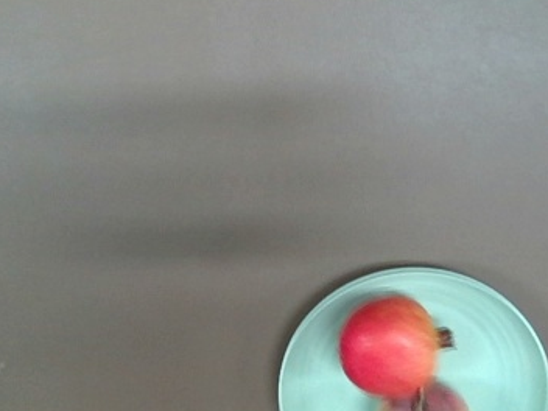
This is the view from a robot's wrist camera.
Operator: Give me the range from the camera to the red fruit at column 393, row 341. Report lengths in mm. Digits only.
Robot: 432
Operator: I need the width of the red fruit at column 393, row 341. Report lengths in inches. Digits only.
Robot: 2.9
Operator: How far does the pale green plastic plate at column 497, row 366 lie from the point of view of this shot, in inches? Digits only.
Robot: 19.9
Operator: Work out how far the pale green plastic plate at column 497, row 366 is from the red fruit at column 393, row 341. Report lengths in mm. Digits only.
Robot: 126
